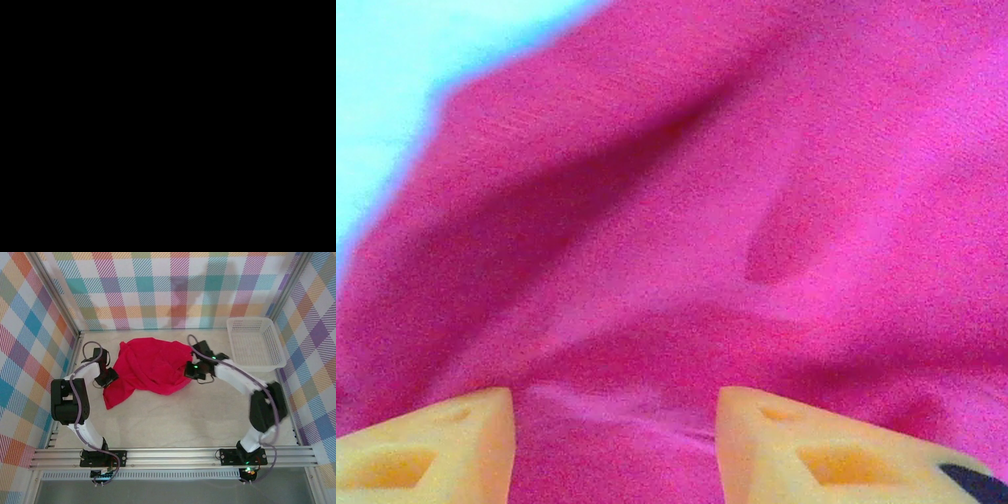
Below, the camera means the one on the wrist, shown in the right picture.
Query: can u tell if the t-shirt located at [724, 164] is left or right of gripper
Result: right
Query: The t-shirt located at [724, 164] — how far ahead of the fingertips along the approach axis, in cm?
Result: about 3.5 cm
